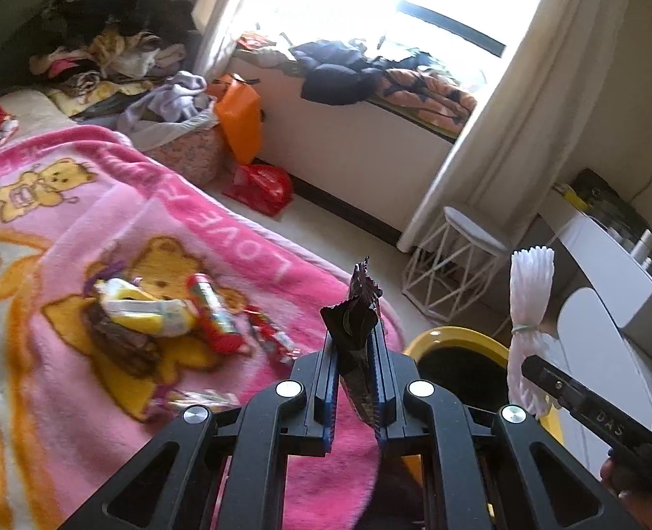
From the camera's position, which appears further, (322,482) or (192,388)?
(192,388)

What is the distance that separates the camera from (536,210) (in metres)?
1.14

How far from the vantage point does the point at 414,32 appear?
1569 mm

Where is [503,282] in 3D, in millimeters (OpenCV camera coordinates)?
(917, 91, 1361)

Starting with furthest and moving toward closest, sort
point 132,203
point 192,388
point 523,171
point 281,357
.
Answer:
point 523,171 → point 132,203 → point 281,357 → point 192,388

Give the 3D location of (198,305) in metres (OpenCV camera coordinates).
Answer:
(-0.125, 0.039, 0.274)

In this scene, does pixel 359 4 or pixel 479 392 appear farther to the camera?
pixel 359 4

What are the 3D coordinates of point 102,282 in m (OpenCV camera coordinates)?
(-0.208, 0.017, 0.220)

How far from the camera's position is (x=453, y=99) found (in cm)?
116.7

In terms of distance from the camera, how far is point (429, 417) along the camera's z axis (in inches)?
2.57

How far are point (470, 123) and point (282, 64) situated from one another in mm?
1045

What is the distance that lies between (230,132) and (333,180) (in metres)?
0.61

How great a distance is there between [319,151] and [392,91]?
509 millimetres

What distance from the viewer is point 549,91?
860 millimetres

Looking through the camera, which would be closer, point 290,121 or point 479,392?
point 479,392

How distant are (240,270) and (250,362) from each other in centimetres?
12.9

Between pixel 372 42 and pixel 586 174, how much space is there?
64.37 inches

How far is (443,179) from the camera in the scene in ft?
3.70

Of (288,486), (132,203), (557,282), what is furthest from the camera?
(557,282)

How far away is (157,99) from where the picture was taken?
107.0cm

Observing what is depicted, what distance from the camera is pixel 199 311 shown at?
0.27m

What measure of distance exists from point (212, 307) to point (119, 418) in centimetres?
14.0

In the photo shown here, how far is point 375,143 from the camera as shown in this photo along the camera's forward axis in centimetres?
140.0
